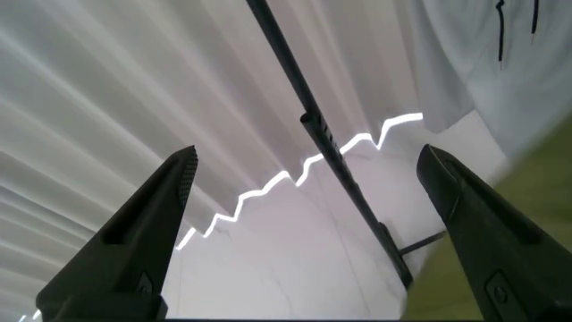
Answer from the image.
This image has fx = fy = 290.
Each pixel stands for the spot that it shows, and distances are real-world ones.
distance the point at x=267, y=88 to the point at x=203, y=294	35.6 in
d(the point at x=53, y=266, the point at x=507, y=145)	72.4 in
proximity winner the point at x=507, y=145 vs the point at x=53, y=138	The point at x=507, y=145
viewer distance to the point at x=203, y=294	48.3 in
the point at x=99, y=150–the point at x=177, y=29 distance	21.9 in
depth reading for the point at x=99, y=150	42.5 in
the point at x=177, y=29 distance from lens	35.0 in
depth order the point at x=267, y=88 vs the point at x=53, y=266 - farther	The point at x=53, y=266
